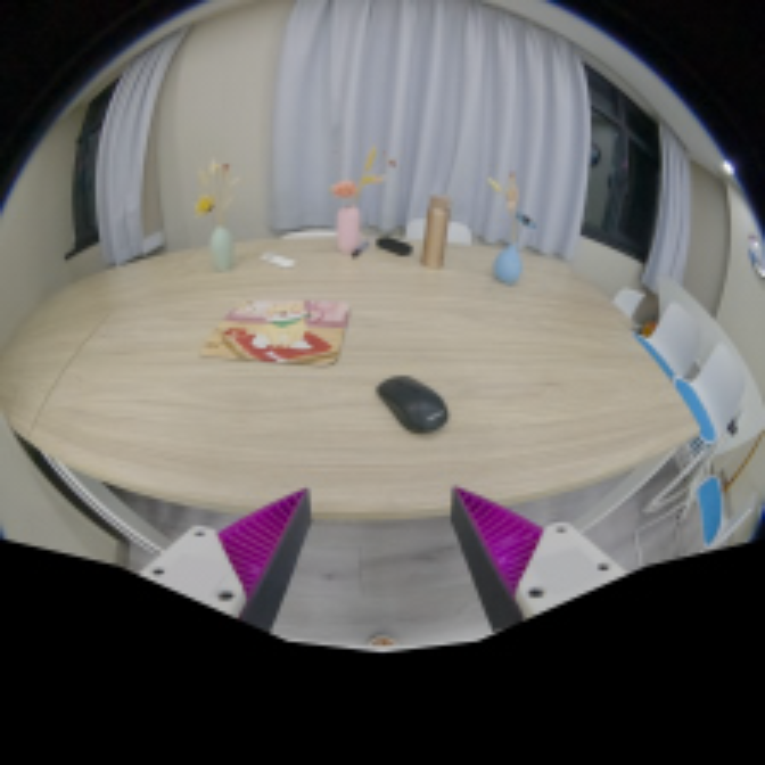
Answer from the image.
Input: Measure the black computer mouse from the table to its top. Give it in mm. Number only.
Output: 32
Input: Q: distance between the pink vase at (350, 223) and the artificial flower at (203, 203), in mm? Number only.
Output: 441
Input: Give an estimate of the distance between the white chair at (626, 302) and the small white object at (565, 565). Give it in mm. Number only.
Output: 1769
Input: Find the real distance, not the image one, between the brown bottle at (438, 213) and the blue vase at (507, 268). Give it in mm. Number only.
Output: 243
